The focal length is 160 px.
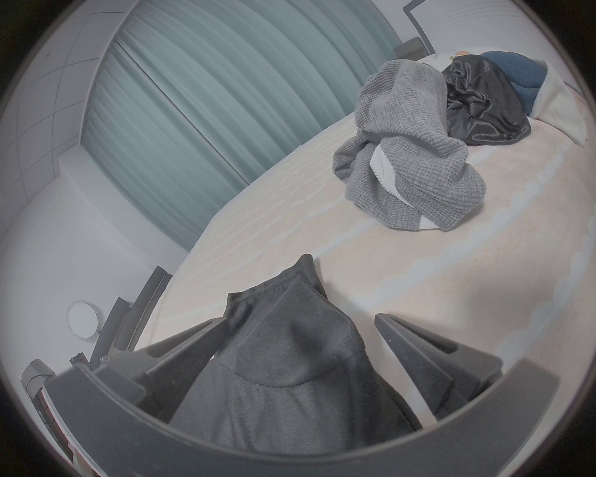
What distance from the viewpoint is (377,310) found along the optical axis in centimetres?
10.4

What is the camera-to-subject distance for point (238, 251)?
0.35 meters

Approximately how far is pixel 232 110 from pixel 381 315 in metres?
1.39

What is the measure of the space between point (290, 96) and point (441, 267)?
1285 mm

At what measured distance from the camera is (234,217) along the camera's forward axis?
25.35 inches

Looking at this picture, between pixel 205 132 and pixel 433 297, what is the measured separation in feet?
4.99

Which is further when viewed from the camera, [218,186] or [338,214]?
[218,186]

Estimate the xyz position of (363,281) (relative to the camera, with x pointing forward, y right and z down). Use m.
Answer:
(0.127, 0.056, 0.036)

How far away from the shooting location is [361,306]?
0.372 ft

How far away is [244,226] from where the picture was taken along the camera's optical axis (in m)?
0.45

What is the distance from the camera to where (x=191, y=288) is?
418 millimetres

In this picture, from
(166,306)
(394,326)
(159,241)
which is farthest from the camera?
(159,241)

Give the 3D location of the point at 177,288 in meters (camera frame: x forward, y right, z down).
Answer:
(0.556, -0.498, 0.205)

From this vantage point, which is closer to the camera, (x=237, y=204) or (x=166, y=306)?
(x=166, y=306)

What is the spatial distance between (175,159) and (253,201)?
3.986 ft

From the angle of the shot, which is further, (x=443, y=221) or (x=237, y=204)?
(x=237, y=204)

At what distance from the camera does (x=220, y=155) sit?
117.6 cm

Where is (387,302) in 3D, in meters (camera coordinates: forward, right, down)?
(0.103, 0.065, 0.047)

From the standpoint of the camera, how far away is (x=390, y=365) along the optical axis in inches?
2.94

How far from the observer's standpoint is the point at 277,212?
0.35 meters

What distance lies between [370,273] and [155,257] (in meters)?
2.58

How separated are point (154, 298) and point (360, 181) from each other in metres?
2.42

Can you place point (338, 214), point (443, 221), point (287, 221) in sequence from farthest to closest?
point (287, 221) → point (338, 214) → point (443, 221)
